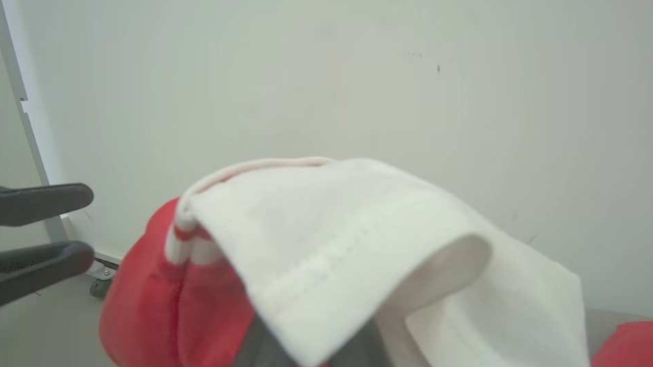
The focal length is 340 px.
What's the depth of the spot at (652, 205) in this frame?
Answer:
Depth: 444 mm.
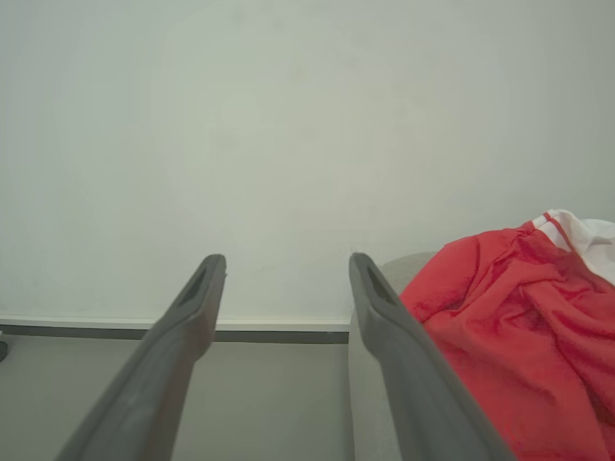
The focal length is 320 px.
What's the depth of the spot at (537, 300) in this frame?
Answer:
Depth: 209 mm.
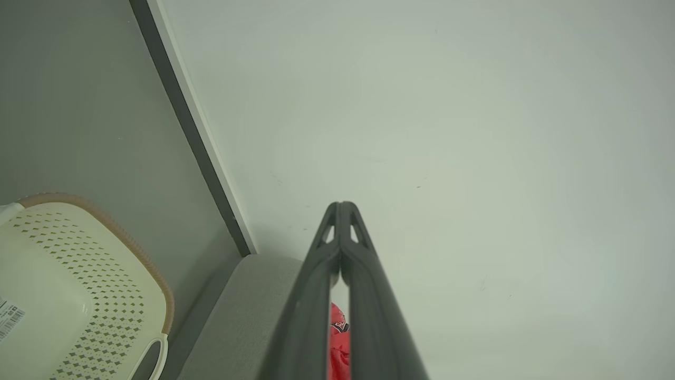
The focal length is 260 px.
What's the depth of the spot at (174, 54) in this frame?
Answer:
Depth: 522 mm.
